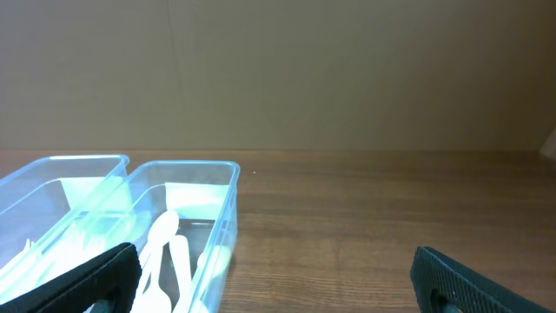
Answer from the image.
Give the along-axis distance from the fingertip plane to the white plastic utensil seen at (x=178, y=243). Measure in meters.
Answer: 0.20m.
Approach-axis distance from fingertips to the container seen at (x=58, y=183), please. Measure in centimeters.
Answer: 27cm.
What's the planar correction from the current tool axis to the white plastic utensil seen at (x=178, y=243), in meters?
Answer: Left by 0.12m, down by 0.17m.
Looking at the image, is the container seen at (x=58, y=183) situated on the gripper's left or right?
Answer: Left.
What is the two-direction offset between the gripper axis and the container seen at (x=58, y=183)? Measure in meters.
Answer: Left by 0.31m, down by 0.13m.
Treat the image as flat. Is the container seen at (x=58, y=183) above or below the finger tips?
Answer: Above.
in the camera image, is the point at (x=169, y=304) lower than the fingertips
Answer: Yes.
